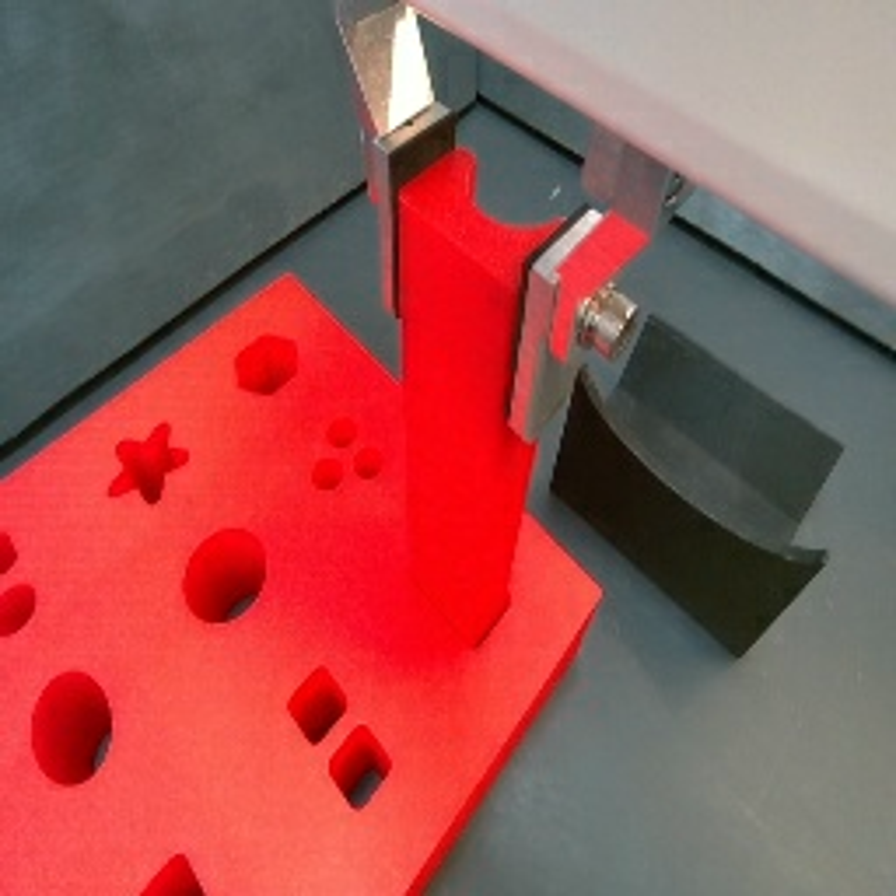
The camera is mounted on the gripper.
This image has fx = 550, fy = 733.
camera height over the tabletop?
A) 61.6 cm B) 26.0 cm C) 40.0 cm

B

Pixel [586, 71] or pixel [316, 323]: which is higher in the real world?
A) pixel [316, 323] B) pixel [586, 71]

B

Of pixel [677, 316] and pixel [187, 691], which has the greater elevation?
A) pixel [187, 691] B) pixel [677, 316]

A

